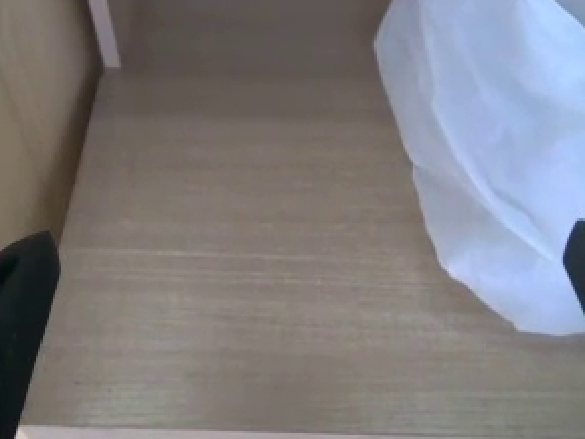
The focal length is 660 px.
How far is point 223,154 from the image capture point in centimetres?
53.5

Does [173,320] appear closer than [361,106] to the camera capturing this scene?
Yes

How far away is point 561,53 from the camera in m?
0.413

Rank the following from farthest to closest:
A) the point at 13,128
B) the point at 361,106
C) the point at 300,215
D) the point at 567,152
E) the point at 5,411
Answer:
the point at 361,106
the point at 300,215
the point at 13,128
the point at 567,152
the point at 5,411

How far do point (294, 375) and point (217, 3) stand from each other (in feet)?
1.304

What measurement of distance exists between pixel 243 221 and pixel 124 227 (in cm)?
8.7

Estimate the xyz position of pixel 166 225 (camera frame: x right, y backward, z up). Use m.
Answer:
(-0.092, -0.487, -0.005)

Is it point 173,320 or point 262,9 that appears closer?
point 173,320

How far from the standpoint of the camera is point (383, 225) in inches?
19.69

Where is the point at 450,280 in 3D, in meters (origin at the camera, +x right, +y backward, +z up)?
(0.109, -0.473, -0.043)

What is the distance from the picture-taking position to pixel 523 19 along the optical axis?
1.371 ft

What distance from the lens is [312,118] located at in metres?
0.568

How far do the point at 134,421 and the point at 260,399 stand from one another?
78 mm

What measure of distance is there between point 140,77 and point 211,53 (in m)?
0.069

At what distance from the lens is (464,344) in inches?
17.39

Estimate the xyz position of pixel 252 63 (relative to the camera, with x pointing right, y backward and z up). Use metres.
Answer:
(-0.036, -0.608, 0.137)

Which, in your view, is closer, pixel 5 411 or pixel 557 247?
pixel 5 411

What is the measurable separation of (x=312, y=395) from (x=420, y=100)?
0.730 feet

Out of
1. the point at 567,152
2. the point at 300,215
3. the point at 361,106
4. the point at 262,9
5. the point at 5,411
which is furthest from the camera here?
the point at 262,9

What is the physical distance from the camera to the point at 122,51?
600mm

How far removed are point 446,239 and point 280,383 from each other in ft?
0.485

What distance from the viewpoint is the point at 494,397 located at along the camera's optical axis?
420 mm

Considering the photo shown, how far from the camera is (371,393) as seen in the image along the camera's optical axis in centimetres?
41.6
